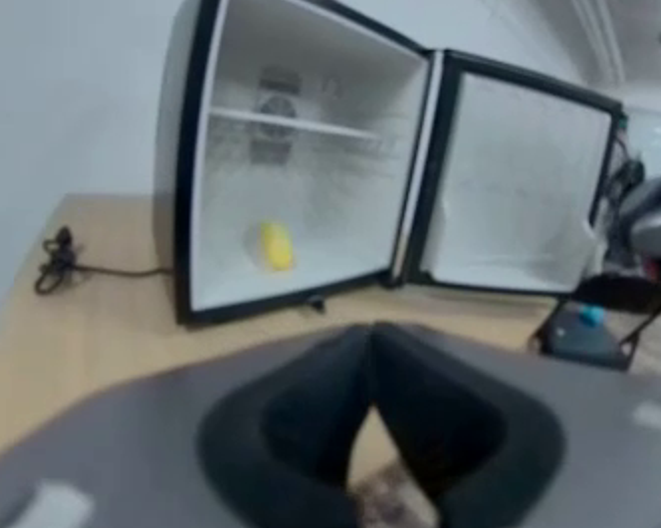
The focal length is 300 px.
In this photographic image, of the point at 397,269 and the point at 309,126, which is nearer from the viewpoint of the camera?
the point at 309,126

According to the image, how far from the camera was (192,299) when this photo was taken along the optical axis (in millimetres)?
396

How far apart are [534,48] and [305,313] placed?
9.596 feet

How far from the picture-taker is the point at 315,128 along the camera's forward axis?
0.432 m

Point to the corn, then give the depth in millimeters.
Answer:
[273,246], 514 millimeters

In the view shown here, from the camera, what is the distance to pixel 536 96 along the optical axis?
0.411 metres

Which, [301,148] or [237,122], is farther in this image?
[301,148]

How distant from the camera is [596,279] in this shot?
830mm

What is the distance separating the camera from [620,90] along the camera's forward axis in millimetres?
2543

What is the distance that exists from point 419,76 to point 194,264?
47.5cm

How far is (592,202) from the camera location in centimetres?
47.9

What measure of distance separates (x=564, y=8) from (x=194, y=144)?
4096mm

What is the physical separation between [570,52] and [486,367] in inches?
169.91

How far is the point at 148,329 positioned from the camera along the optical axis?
418mm

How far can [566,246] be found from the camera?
0.517m

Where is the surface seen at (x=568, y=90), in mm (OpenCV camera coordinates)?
(451, -301, 394)

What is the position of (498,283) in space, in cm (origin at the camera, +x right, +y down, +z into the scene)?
(31.7, 5.1, 53.5)

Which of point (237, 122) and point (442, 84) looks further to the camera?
point (237, 122)
